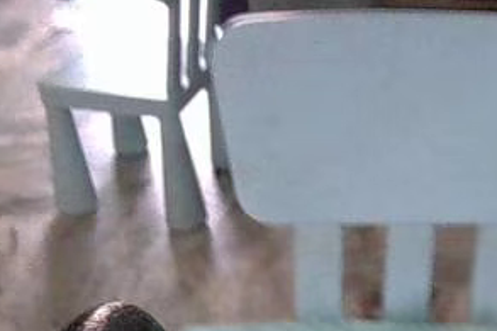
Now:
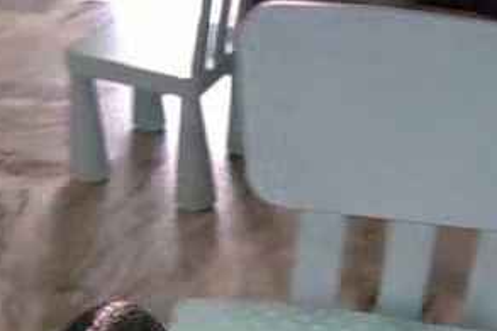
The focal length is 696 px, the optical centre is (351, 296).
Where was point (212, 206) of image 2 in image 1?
[204, 222]
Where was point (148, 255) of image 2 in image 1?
[145, 281]
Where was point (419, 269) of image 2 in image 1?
[421, 270]
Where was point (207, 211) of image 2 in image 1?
[200, 228]
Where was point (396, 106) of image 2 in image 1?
[378, 109]
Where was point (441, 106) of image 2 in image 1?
[425, 104]
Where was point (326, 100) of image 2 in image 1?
[307, 112]
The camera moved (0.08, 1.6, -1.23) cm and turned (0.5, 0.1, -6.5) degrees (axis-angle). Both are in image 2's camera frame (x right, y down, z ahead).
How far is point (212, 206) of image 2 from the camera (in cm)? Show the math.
Match in image 1: (204, 222)
Lens distortion: small
With the camera's turn undone = (204, 222) rotated by (-0.5, -0.1, 6.5) degrees = (212, 212)
Shift in y = 212 - 206 = 6 px, too small to triangulate
Depth ~ 141.9 cm
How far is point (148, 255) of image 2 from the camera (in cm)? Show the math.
Match in image 1: (145, 281)
Lens distortion: small
With the camera's turn undone = (145, 281) rotated by (-0.5, -0.1, 6.5) degrees = (146, 264)
Shift in y = 264 - 255 = 9 px, too small to triangulate
Depth ~ 127.9 cm
